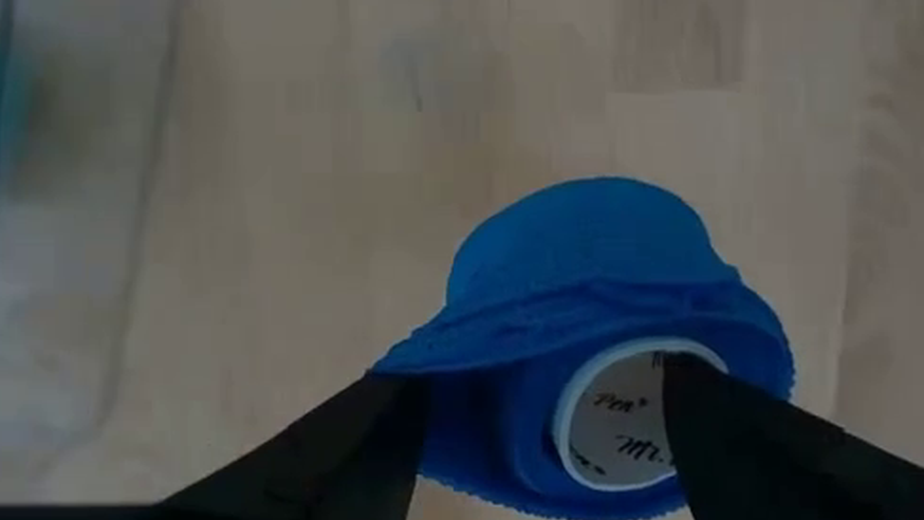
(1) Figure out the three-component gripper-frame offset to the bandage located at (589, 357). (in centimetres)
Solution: right 0.5 cm / up 1.2 cm / back 1.3 cm
